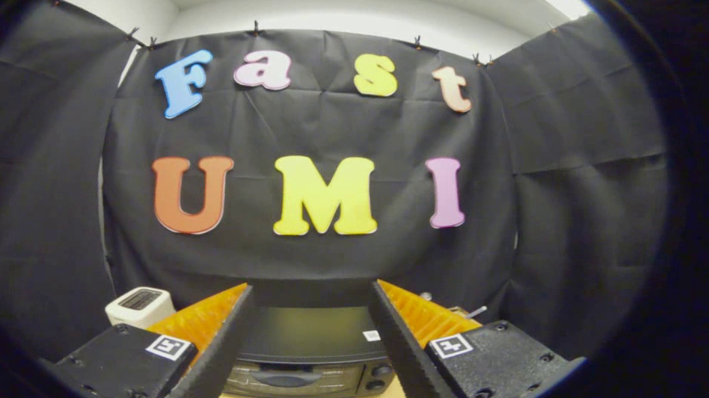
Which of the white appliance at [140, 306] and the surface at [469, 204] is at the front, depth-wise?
The white appliance at [140, 306]
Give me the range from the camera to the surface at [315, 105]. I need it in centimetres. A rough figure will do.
83 cm
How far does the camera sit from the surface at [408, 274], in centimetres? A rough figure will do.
81 cm
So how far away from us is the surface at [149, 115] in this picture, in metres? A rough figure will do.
0.64 m
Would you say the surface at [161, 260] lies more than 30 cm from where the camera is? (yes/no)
Yes
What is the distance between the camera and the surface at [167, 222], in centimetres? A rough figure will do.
62 cm
